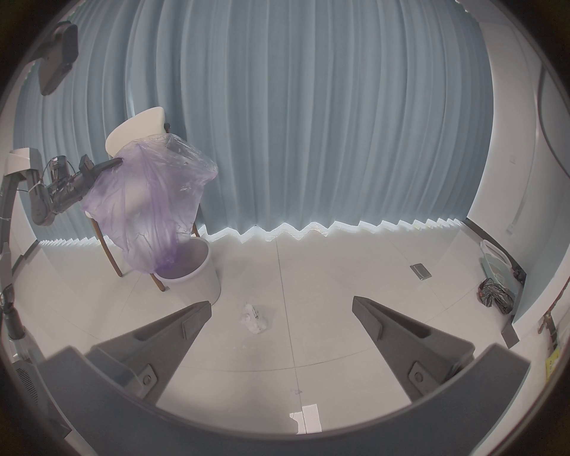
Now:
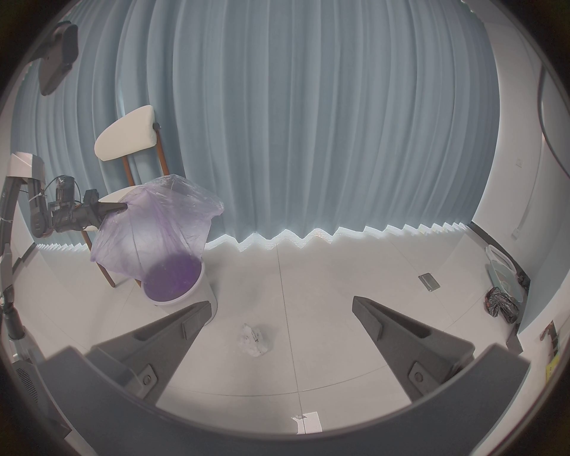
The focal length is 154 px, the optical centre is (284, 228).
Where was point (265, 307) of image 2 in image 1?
[265, 291]
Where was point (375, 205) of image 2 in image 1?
[369, 200]
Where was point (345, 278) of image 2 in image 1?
[340, 266]
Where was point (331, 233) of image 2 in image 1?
[327, 227]
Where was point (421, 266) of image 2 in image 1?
[414, 258]
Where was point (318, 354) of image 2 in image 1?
[312, 334]
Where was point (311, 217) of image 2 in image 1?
[307, 211]
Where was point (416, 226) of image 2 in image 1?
[410, 222]
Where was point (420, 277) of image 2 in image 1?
[412, 267]
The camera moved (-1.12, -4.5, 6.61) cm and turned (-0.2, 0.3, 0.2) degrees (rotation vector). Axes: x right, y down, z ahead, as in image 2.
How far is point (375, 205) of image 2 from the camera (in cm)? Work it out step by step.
Match in image 1: (369, 200)
Lens distortion: too large to triangulate
Estimated depth ~ 87.7 cm
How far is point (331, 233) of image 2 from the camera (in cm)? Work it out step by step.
Match in image 1: (327, 227)
Lens distortion: small
With the camera's turn undone = (327, 227) rotated by (0.2, -0.3, -0.2) degrees = (326, 226)
Shift in y = 226 - 233 = -7 px, too small to triangulate
Estimated depth ~ 94.1 cm
